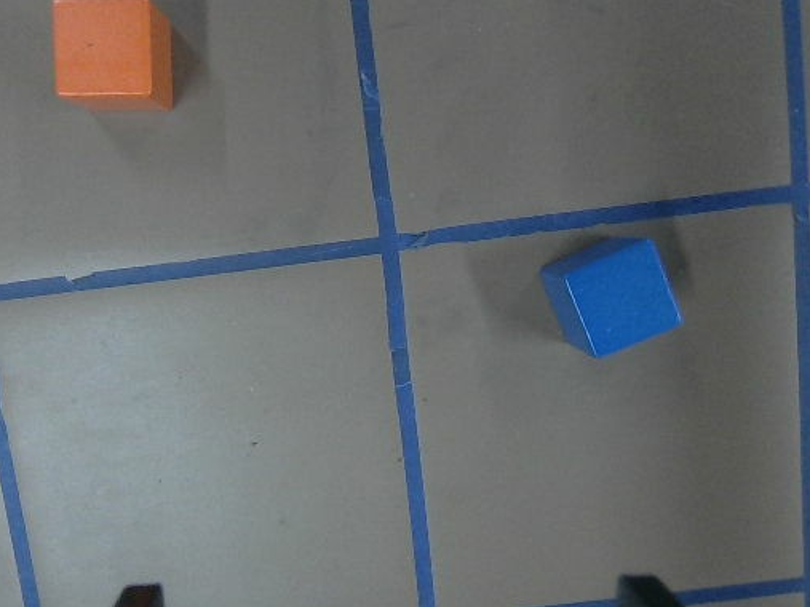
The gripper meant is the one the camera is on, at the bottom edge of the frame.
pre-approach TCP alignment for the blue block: 13 cm to the right; 5 cm up.
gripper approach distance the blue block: 23 cm.
